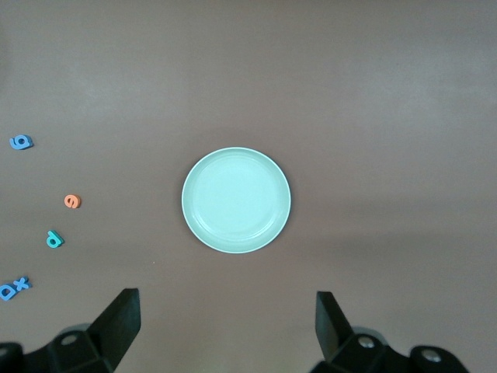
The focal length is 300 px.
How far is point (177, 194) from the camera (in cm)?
57.0
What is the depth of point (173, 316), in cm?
61.3
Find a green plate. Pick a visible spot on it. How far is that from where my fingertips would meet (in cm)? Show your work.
Where the fingertips would meet: pixel (230, 297), depth ≈ 16.4 cm
Green plate: pixel (235, 197), depth ≈ 56.8 cm
Forward = object depth - fingertip depth = 56.8 - 16.4 = 40.4 cm
Right of the fingertips ≈ -1.7 cm
Down from the fingertips ≈ -4.1 cm
Distance = sqrt(forward^2 + right^2 + down^2) = sqrt(40.4^2 + (-1.7)^2 + (-4.1)^2) = 40.6 cm
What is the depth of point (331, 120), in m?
0.550
